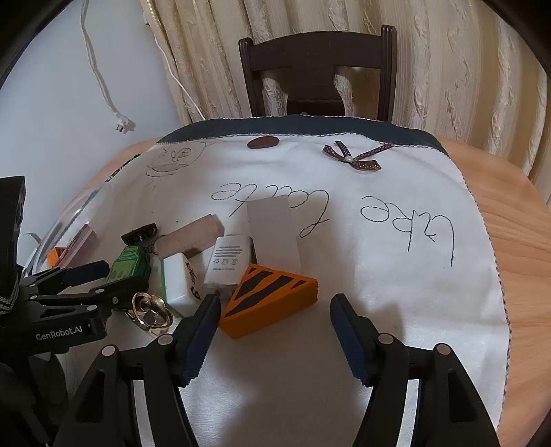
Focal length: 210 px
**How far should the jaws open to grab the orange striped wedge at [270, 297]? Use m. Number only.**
0.048

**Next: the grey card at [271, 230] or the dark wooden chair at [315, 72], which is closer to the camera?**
grey card

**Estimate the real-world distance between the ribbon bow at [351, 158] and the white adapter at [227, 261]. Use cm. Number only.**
19.1

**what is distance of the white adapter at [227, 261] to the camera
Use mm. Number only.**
138

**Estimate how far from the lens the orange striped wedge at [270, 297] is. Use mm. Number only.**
110

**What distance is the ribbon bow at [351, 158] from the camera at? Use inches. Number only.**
9.1

